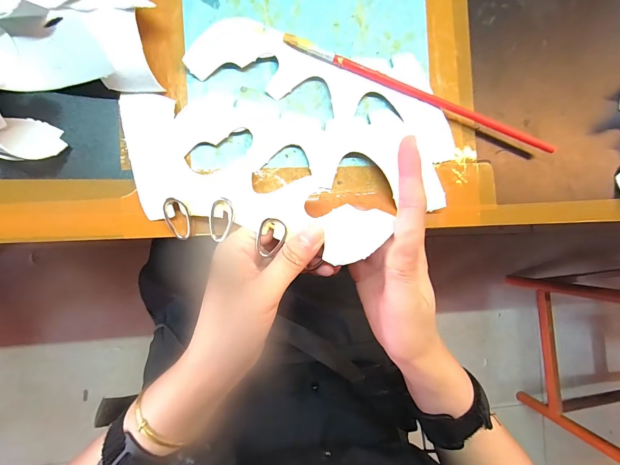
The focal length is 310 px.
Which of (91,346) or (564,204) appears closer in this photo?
(564,204)

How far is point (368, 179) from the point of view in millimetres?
265

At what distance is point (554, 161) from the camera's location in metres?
0.292

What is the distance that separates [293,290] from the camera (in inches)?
15.25

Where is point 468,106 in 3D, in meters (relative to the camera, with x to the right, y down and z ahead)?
(0.143, -0.114, 0.283)

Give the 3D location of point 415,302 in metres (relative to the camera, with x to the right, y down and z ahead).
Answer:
(0.065, 0.043, 0.192)

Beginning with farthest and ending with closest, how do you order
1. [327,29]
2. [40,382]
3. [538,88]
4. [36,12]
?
[40,382] → [538,88] → [327,29] → [36,12]

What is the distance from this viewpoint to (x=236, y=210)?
0.219 m

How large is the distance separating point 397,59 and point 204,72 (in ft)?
0.536

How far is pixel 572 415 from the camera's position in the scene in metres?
1.334

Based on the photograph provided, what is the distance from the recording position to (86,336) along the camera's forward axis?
944 millimetres

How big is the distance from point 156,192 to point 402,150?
0.176 m

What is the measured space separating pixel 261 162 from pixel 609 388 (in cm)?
157.9

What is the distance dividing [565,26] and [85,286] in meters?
1.165

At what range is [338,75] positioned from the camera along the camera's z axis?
0.256 meters

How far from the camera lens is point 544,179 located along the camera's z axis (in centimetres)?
29.1

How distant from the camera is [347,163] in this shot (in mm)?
263

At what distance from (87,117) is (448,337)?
1.183 meters

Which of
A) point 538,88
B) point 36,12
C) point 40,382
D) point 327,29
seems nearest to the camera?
point 36,12

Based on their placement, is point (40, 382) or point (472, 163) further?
point (40, 382)

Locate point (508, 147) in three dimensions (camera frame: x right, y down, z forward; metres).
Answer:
(0.184, -0.079, 0.291)

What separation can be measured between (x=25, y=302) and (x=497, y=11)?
4.060ft

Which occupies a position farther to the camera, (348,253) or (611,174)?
(611,174)
